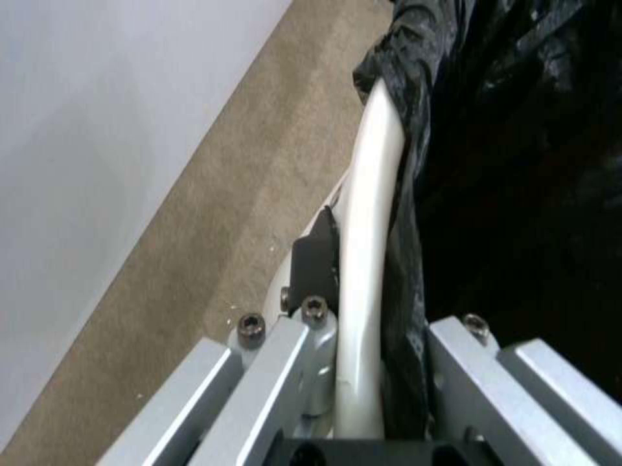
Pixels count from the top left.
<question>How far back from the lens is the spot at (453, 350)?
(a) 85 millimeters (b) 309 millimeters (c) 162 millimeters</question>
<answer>(a) 85 millimeters</answer>
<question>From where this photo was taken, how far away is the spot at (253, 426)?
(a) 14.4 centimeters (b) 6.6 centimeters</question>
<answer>(b) 6.6 centimeters</answer>
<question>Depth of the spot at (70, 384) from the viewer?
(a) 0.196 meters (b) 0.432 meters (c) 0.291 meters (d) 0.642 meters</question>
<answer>(b) 0.432 meters</answer>
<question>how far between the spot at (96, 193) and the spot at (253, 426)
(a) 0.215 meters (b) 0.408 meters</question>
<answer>(b) 0.408 meters</answer>
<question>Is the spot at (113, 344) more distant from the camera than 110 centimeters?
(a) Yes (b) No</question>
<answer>(b) No</answer>
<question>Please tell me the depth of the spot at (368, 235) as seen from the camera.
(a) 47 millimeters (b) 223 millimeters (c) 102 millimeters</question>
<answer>(c) 102 millimeters</answer>
